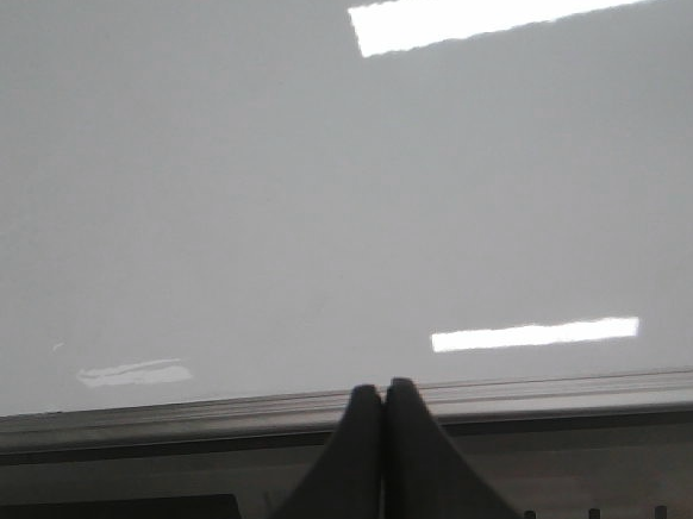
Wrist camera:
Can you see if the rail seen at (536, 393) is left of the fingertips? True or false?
false
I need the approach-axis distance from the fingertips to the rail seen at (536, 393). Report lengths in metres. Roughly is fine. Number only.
0.16
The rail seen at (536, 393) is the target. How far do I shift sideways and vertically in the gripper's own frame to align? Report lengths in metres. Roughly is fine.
right 0.08 and down 0.10
